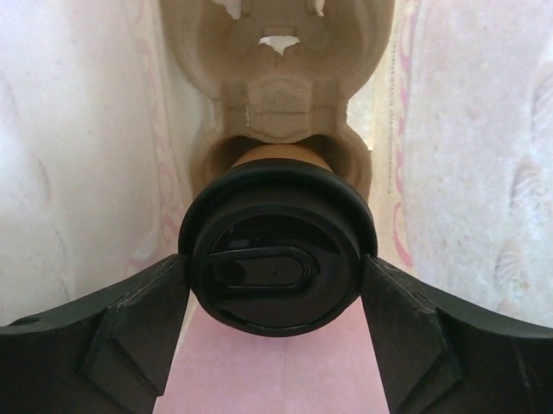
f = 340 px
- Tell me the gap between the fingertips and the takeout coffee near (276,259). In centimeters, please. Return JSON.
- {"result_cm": 2.1}
